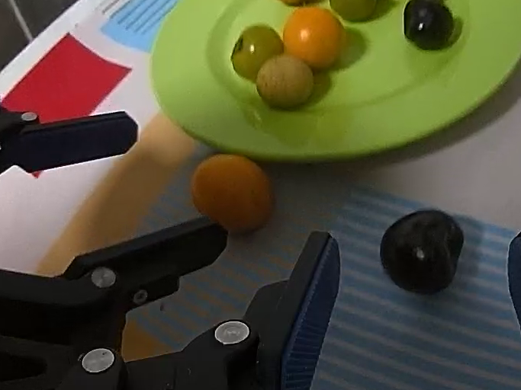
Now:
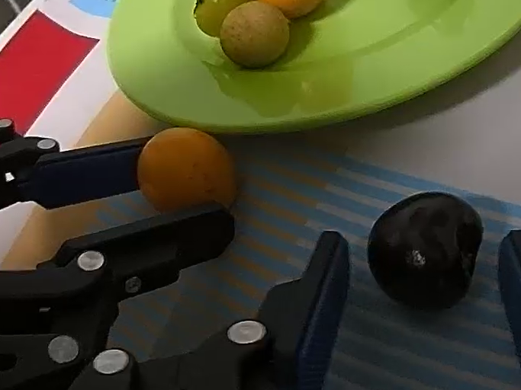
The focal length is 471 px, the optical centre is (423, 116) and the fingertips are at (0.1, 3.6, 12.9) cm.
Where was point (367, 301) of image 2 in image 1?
[374, 290]
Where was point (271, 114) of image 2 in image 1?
[295, 147]
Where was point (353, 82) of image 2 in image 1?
[362, 125]
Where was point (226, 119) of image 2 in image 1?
[259, 148]
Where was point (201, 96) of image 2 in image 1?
[236, 128]
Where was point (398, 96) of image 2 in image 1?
[401, 139]
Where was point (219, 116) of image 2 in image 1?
[252, 146]
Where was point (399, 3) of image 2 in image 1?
[401, 61]
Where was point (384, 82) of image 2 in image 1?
[388, 127]
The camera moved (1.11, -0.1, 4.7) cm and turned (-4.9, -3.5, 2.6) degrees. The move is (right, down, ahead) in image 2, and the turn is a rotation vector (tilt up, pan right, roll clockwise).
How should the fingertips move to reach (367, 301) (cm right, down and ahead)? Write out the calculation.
Match in image 1: (374, 290)
Lens distortion: large, but it has little effect on this depth
Corrected for the turn = (374, 290) rotated by (4.9, 3.5, -2.6) degrees = (411, 246)
Disparity in y = 246 - 301 = -55 px
Pixels from centre = 246 - 116 = 130 px
Depth = (focal length * move down - pixels from centre * move ahead) / disparity = (471 * (-0.1) - 130 * 4.7) / (-55) = (-47.1 - 611) / (-55) = -658.1 / (-55) = 12.0 cm
Right of the camera ~ -1.5 cm
Down from the camera ~ 5.0 cm
Offset = (right, down, depth) - fingertips = (-1.5, 5.0, 12.0) - (0.1, 3.6, 12.9) = (-1.6, 1.4, -0.9) cm
Between the fingers? maybe
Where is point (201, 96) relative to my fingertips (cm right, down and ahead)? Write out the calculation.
Match in image 1: (236, 128)
Lens distortion: too large to triangulate
Depth ~ 15.5 cm
Right of the camera ~ -8.0 cm
Down from the camera ~ -0.7 cm
Offset = (right, down, depth) - fingertips = (-8.0, -0.7, 15.5) - (0.1, 3.6, 12.9) = (-8.1, -4.3, 2.6) cm
Between the fingers? no
